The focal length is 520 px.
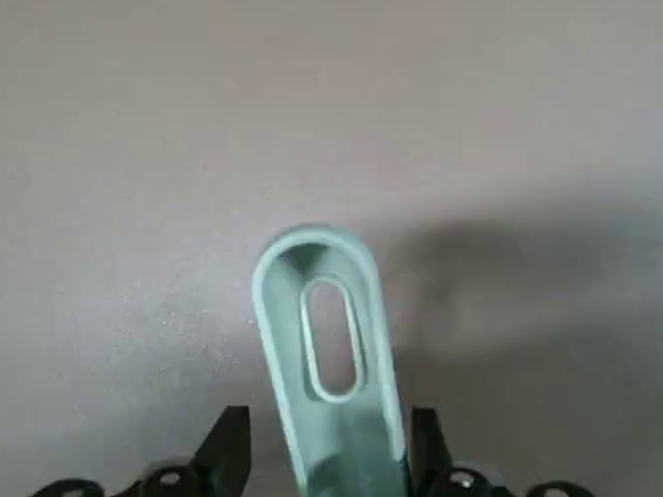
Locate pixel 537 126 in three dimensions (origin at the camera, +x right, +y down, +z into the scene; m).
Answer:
(0.086, -0.051, 0.212)

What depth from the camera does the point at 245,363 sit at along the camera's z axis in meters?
0.218

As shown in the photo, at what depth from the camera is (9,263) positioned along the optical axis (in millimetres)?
235

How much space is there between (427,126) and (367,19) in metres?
0.054

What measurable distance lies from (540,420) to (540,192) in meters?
0.094

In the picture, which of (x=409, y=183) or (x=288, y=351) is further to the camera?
(x=409, y=183)

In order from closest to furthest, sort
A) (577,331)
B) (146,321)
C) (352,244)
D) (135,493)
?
(135,493)
(352,244)
(577,331)
(146,321)

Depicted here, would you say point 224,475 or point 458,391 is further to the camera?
point 458,391

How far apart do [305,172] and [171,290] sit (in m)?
0.077

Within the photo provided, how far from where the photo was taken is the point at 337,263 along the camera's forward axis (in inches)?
5.44

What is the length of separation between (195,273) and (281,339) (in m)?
0.101

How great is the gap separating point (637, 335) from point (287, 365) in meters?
0.150

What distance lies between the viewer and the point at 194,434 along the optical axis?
21.9 centimetres

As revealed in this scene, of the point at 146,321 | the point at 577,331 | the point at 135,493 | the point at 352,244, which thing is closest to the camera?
the point at 135,493

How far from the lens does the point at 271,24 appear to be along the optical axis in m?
0.229

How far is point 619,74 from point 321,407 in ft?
0.598

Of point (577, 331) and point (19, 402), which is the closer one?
point (577, 331)

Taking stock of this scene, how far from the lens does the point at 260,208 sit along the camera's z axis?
223 millimetres

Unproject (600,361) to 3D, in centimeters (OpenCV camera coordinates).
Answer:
(10.9, 4.6, 20.1)

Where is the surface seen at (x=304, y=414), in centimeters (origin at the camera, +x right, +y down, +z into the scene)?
(-0.7, 4.6, 14.1)

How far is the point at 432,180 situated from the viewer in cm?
21.5

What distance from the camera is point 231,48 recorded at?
231 mm

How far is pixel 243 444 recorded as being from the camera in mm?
141
